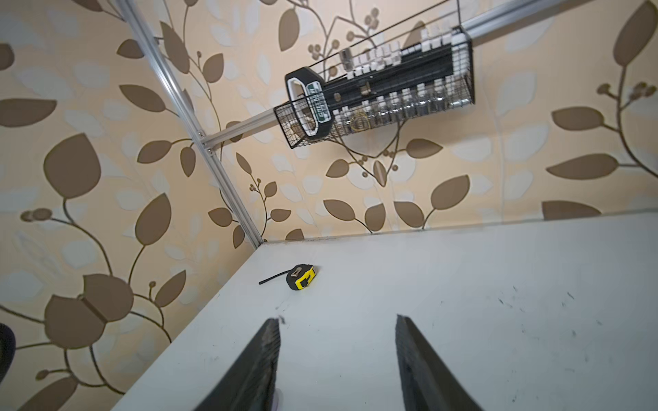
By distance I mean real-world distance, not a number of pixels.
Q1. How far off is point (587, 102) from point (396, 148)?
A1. I get 35.5 cm.

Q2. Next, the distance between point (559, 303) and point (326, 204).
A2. About 57.5 cm.

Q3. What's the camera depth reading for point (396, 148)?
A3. 59.8 cm or so.

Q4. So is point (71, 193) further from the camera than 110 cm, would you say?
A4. No

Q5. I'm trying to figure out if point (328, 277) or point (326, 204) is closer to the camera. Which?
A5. Point (328, 277).

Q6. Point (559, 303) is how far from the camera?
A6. Roughly 37.0 cm from the viewpoint.

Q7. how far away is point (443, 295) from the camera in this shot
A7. Looks like 45.9 cm.

